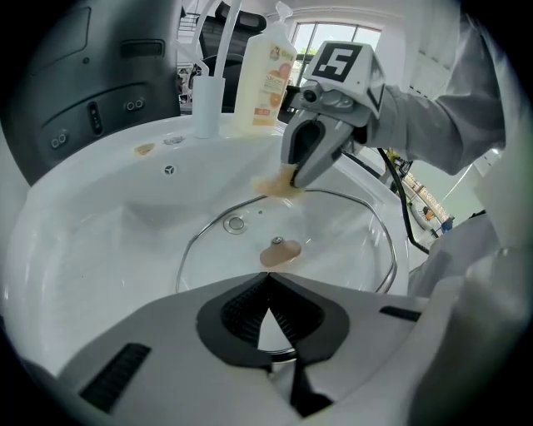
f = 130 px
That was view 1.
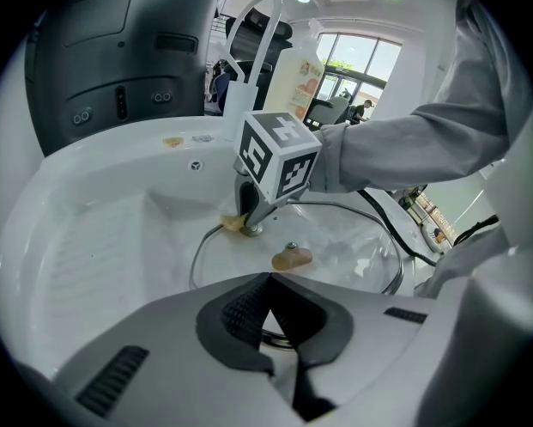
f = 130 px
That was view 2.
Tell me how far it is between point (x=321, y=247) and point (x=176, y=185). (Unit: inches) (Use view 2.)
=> In the real scene, point (x=321, y=247) and point (x=176, y=185) are separated by 12.9 inches, point to point.
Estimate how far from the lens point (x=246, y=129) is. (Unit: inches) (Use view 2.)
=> Point (x=246, y=129) lies at roughly 4.5 inches from the camera.
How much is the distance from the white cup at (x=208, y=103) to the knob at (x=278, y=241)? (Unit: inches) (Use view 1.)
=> Going straight from the white cup at (x=208, y=103) to the knob at (x=278, y=241) covers 10.5 inches.
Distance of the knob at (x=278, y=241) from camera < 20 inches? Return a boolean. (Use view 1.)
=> True
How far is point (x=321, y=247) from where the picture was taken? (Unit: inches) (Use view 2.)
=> Seen from the camera, point (x=321, y=247) lies at a depth of 10.8 inches.
